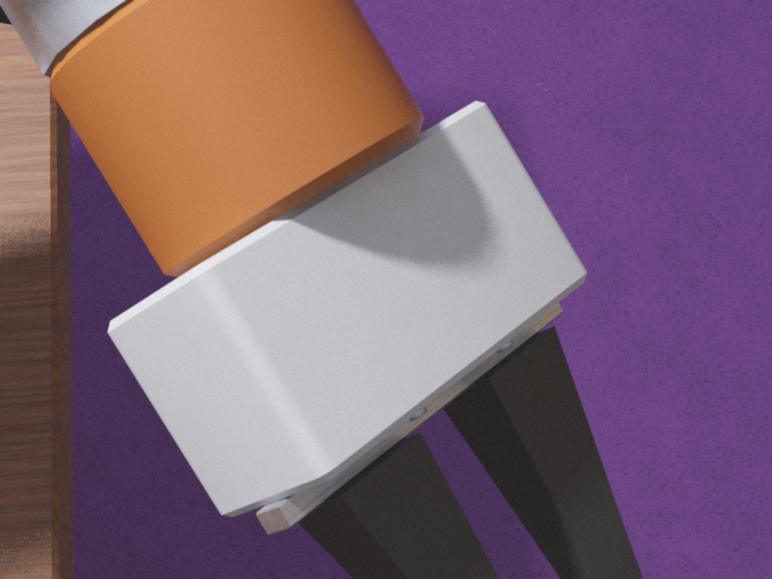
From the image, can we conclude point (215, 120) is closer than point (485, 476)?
Yes

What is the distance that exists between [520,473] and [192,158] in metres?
0.12

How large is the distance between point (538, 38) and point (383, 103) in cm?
93.8

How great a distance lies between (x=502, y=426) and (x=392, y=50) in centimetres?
90.7

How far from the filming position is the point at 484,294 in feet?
1.20

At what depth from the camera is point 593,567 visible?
1.261 ft

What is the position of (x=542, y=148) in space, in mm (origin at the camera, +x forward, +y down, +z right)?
(1233, -111, 124)

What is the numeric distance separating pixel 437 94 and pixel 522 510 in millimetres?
883

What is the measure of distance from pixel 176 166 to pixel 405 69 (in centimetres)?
92.8

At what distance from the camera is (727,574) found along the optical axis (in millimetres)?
1126

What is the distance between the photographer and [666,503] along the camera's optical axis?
1142mm

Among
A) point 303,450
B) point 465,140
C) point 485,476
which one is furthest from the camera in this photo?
point 485,476

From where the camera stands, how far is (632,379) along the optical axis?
1173 mm

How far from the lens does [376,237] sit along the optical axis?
0.35 m

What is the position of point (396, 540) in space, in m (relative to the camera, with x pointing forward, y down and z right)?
(0.348, 0.056, 0.002)

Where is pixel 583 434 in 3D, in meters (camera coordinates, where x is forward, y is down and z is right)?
(0.393, 0.037, 0.050)

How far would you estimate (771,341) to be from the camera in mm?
1184

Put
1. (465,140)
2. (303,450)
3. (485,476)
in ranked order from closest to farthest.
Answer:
1. (303,450)
2. (465,140)
3. (485,476)

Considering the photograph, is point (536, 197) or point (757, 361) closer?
point (536, 197)

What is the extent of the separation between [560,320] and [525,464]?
2.662 feet

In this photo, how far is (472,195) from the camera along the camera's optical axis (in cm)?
37.5

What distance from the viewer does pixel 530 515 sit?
389 mm

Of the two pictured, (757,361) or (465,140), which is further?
(757,361)
